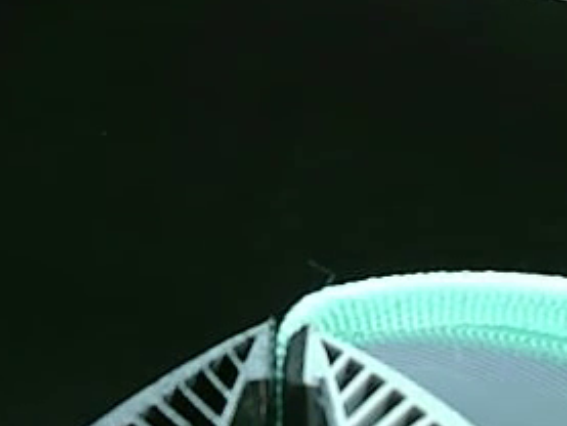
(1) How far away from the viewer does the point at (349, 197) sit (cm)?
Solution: 42.1 cm.
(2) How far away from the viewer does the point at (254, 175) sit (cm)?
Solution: 43.1 cm.
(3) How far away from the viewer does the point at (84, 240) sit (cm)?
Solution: 40.9 cm.
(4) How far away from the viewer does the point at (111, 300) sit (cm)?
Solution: 38.8 cm.
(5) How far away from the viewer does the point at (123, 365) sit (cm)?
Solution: 36.8 cm.
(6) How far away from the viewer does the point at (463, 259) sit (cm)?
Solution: 39.8 cm.
